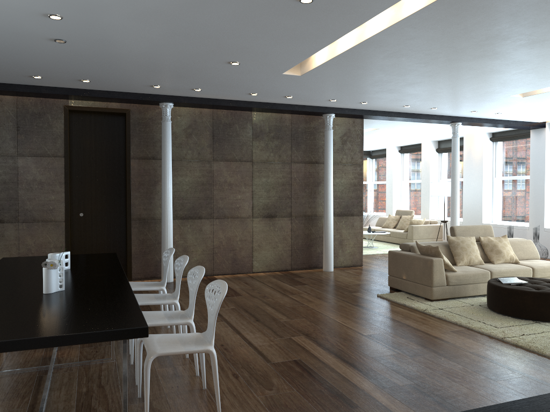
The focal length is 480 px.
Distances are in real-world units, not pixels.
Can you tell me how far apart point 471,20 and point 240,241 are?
5357mm

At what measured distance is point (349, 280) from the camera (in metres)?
7.86

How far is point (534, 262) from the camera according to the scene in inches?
285

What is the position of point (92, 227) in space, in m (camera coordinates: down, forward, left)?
(0.35, 7.79, 2.98)

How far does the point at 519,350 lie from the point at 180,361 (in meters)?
3.07

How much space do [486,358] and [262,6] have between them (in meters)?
3.59

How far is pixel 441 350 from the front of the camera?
4397 mm

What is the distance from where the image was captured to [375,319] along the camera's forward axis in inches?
215

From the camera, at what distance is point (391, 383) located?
11.9ft

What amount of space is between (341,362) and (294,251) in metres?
4.81

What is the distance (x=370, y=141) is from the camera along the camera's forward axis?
46.8ft

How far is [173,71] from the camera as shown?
6.03 metres

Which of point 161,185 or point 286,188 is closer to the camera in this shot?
point 161,185

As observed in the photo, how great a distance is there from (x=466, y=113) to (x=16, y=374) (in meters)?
8.60

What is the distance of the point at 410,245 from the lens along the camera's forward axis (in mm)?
7004

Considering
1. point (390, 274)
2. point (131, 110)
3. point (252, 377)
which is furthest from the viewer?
point (131, 110)

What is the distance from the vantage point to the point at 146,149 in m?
7.85

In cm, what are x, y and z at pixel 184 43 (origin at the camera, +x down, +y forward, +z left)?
(-168, 493, 94)

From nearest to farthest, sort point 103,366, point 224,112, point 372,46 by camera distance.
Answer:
point 103,366 < point 372,46 < point 224,112

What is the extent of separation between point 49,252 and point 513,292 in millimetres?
6496

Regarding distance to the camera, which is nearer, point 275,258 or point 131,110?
point 131,110

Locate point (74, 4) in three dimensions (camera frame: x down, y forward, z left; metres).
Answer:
(-1.65, 3.91, 1.64)

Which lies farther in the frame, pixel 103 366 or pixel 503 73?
pixel 503 73
